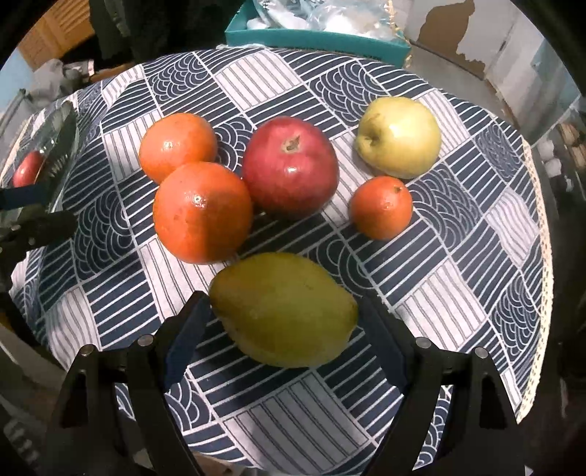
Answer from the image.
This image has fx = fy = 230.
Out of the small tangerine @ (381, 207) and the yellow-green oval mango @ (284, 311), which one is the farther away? small tangerine
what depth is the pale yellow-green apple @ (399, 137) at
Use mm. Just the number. 133
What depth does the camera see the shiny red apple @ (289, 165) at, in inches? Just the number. 4.9
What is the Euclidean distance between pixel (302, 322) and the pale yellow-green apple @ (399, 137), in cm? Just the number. 13.5
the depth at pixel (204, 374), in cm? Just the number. 12.5
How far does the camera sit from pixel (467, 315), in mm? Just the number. 138
